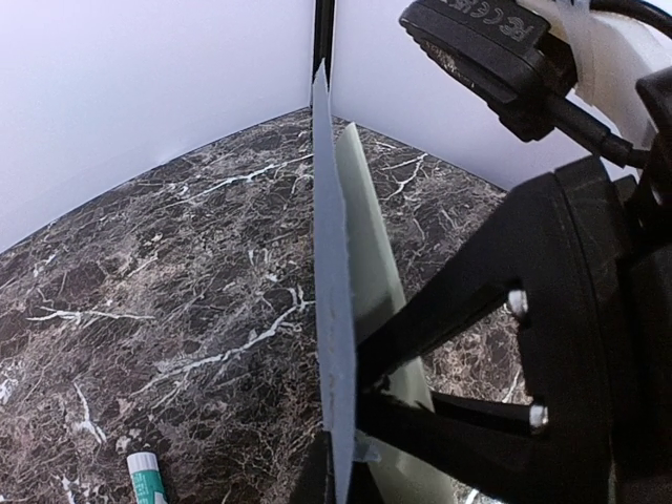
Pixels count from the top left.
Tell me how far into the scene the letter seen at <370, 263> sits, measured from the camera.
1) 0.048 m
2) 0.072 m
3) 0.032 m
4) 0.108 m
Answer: 4)
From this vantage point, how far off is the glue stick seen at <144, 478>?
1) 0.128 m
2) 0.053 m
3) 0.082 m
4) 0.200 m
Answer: 4)
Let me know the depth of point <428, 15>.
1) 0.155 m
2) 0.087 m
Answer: 2)
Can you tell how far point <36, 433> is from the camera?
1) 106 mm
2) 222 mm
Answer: 2)
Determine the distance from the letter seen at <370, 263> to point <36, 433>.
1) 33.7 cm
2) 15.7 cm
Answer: 1)
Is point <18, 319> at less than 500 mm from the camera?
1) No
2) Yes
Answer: 2)
